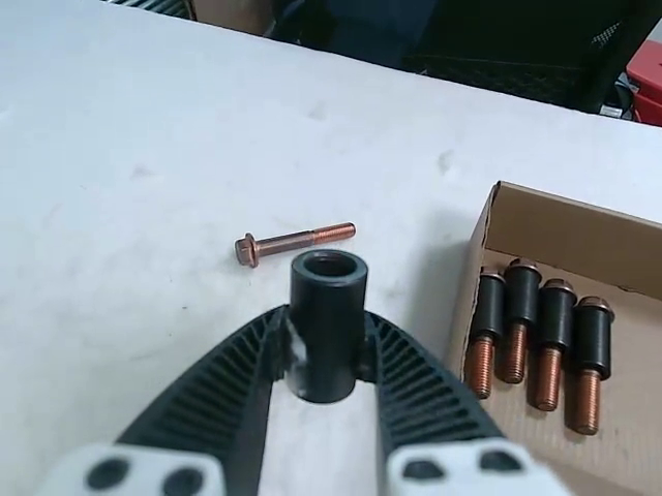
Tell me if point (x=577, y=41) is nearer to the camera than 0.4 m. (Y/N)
N
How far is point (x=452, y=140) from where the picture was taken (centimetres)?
approx. 37.0 cm
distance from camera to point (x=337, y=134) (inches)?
approx. 14.3 in
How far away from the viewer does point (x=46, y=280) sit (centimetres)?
approx. 25.4 cm
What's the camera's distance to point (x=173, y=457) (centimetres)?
approx. 7.5 cm
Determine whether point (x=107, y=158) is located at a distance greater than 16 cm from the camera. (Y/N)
Y
